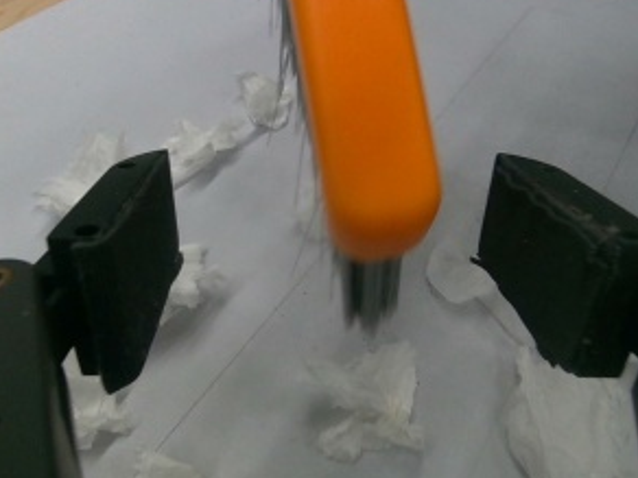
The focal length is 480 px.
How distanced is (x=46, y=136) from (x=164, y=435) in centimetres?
18.7

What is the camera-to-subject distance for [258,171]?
246 millimetres

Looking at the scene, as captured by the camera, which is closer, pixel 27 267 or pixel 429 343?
pixel 27 267

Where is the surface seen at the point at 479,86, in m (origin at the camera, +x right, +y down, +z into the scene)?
(0.097, -0.093, 0.290)

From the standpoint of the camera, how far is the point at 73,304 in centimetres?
8.0

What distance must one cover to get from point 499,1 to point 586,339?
1.123ft

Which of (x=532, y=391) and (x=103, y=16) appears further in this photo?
(x=103, y=16)

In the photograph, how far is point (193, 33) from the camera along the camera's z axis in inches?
12.74

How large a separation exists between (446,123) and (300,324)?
14.8cm

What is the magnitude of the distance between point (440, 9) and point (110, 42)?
236 millimetres

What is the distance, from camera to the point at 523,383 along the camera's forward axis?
18.0cm

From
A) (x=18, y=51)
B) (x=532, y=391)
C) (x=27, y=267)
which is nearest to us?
(x=27, y=267)

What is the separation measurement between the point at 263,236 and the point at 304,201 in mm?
28

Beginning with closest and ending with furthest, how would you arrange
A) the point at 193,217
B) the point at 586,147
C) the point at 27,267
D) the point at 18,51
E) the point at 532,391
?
1. the point at 27,267
2. the point at 532,391
3. the point at 193,217
4. the point at 586,147
5. the point at 18,51

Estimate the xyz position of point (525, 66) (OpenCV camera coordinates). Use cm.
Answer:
(13.1, -11.0, 30.2)

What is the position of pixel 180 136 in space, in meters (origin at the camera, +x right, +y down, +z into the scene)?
(-0.077, -0.057, 0.260)

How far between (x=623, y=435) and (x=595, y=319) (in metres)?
0.121

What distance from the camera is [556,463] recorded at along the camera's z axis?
0.165 m

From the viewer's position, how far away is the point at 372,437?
0.169 m

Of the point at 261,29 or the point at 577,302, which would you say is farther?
the point at 261,29

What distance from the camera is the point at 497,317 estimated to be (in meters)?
0.196

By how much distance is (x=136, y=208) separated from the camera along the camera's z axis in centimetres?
8.9

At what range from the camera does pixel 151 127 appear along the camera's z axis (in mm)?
266
